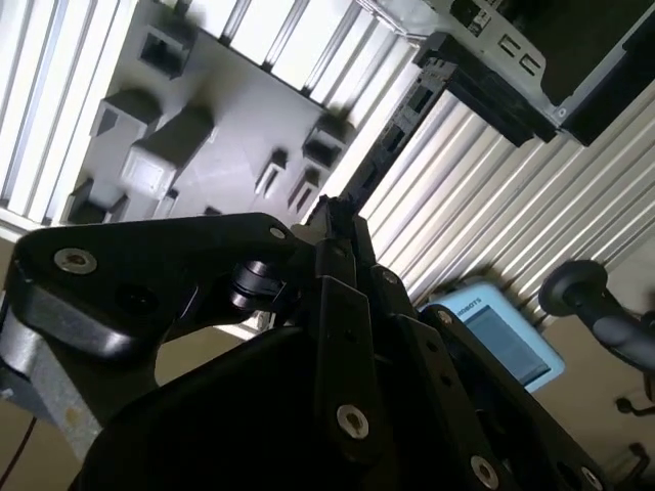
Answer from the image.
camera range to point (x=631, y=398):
1.869 meters
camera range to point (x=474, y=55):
0.209 meters
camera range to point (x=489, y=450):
0.068 meters
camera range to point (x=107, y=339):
0.064 meters
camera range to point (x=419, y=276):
0.467 meters
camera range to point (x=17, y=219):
0.405 meters
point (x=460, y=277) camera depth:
0.471 meters
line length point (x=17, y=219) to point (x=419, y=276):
0.428 meters
